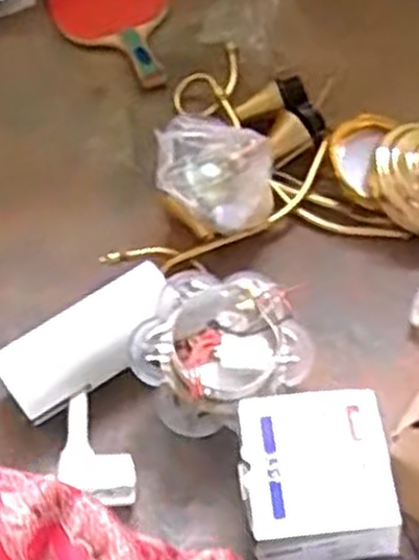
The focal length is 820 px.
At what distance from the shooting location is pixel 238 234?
87.1 centimetres

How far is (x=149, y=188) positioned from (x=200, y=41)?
0.242 metres

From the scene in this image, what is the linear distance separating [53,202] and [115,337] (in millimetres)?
277

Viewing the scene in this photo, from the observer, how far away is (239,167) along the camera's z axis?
2.781ft

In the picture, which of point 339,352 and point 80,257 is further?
point 80,257

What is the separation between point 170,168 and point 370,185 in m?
0.234

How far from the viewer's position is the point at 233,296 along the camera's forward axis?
767 millimetres

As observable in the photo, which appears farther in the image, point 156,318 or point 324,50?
point 324,50

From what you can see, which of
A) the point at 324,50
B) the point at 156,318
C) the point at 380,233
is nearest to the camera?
the point at 156,318

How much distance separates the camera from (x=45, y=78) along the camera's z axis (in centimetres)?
108.5

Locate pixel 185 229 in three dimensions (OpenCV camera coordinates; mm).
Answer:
(-26, -53, 901)

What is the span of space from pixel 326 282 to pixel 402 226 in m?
0.104

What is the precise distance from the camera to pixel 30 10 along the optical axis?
1129mm

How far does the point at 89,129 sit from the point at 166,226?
0.207 m

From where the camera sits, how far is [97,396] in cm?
79.9

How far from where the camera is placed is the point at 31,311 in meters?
0.908

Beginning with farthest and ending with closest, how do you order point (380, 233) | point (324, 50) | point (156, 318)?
point (324, 50) > point (380, 233) > point (156, 318)

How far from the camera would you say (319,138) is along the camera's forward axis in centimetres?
92.1

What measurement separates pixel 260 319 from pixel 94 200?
0.304 m

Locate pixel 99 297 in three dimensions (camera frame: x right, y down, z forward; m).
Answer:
(-0.106, 0.019, 0.799)

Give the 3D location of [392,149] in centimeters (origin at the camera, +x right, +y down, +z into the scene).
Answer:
(19.8, -13.9, 88.6)

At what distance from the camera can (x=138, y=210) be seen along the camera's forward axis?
0.916 metres
